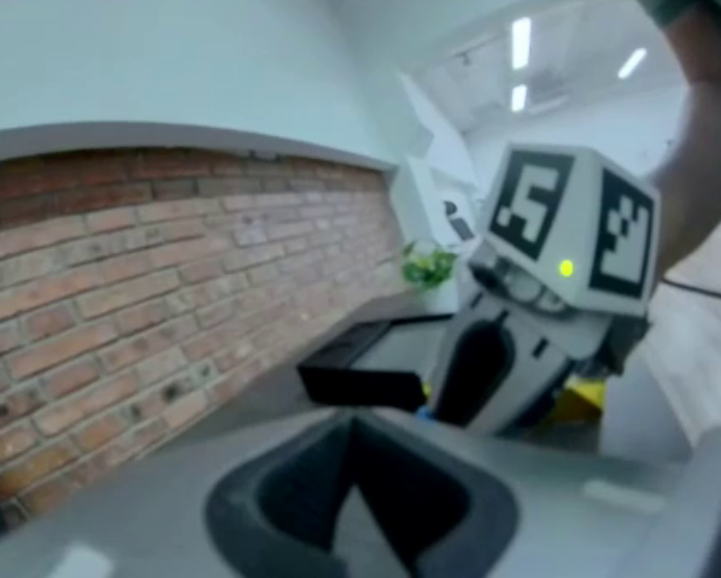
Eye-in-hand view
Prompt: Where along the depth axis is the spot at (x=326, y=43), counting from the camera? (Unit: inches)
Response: About 45.0 in

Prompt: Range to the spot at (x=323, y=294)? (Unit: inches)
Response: About 37.4 in

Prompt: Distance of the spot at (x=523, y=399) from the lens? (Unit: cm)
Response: About 11.9 cm

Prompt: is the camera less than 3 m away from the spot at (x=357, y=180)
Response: Yes

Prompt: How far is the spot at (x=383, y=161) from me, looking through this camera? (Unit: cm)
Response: About 136.2 cm

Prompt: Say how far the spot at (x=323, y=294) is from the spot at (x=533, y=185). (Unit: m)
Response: About 0.873 m

